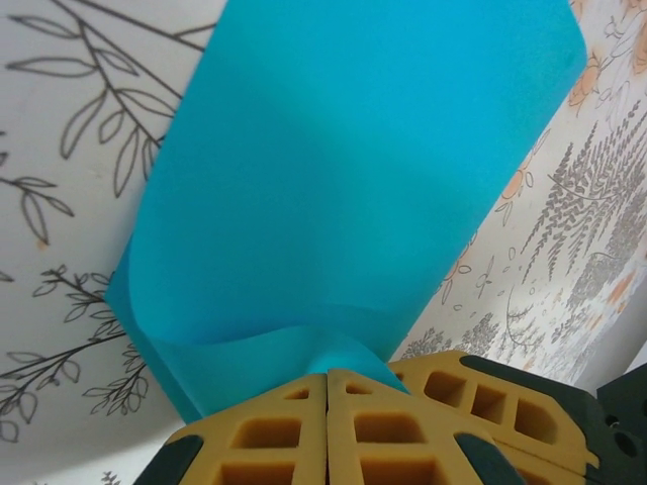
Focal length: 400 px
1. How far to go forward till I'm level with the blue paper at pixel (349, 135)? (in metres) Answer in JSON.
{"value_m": 0.012}
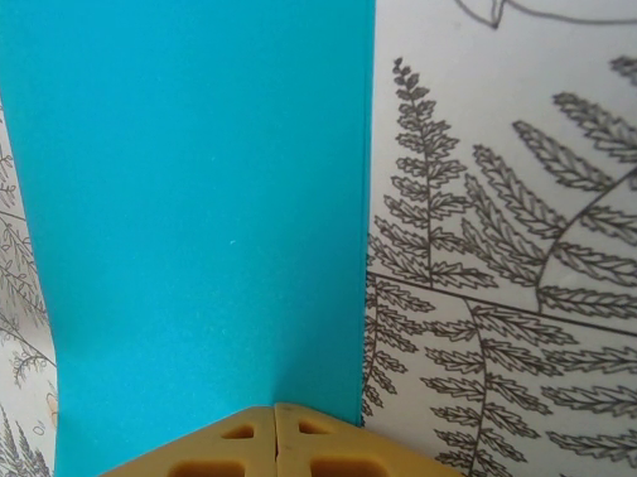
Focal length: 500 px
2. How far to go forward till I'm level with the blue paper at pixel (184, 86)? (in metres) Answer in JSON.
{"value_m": 0.018}
